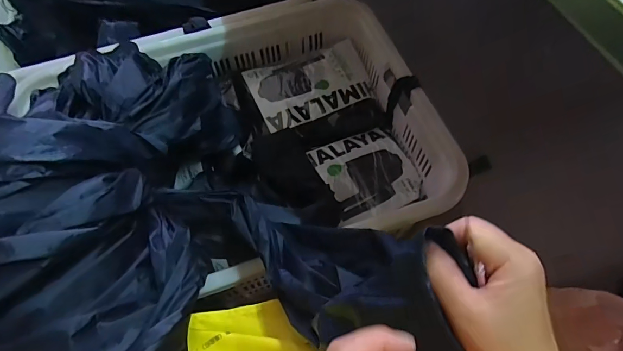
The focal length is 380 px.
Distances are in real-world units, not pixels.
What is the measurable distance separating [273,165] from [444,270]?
0.63m

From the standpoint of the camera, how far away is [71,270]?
402 millimetres

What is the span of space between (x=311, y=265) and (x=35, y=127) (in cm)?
37.1

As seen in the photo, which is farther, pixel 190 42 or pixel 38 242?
pixel 190 42

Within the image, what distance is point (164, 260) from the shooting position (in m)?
0.45

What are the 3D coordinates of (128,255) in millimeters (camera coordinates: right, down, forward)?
(-216, 95, 445)

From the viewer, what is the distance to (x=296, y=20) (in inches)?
36.36

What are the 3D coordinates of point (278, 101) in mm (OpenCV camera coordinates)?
(-77, -169, 865)

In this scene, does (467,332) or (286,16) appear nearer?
(467,332)

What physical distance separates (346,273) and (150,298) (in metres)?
0.23

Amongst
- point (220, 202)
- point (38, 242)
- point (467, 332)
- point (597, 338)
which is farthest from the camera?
point (597, 338)

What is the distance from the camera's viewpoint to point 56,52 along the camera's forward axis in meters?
1.03

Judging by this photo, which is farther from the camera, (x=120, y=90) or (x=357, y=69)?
(x=357, y=69)

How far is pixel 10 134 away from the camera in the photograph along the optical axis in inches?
17.12

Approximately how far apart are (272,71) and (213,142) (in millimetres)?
235

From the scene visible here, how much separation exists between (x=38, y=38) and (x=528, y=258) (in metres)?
1.26

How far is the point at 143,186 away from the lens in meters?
0.49

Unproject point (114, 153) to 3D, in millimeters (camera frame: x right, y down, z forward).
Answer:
(-266, -30, 509)

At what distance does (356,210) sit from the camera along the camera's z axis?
30.95 inches

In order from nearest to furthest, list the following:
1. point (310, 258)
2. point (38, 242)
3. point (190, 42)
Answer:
1. point (38, 242)
2. point (310, 258)
3. point (190, 42)

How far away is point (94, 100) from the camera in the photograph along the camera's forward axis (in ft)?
1.99

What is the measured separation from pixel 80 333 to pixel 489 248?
38.4 centimetres

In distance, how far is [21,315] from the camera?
1.171 ft
